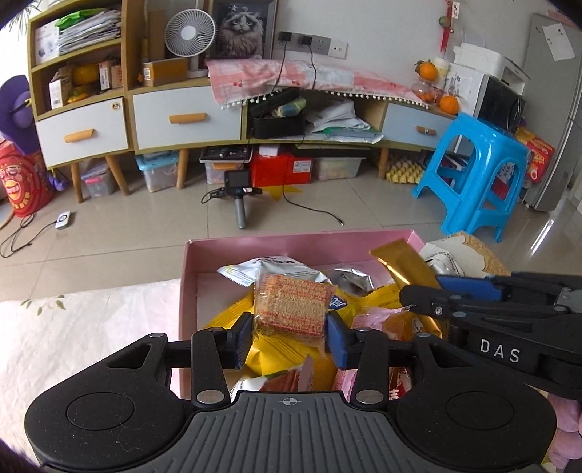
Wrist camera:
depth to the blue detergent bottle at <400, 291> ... no blue detergent bottle visible
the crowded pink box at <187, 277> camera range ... 21.8 cm
